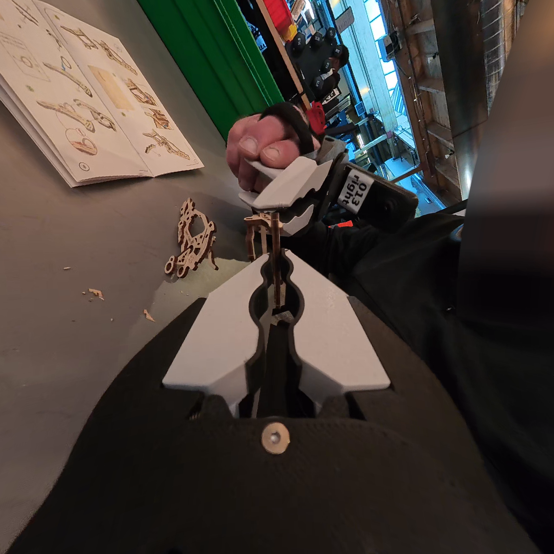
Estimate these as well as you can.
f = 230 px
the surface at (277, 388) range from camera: 298 mm.
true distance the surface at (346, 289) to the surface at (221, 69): 406 mm.
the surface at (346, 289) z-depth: 389 mm.
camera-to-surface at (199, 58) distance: 369 mm.
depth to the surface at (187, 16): 342 mm.
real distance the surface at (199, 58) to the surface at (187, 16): 47 mm.
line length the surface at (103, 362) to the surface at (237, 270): 190 mm.
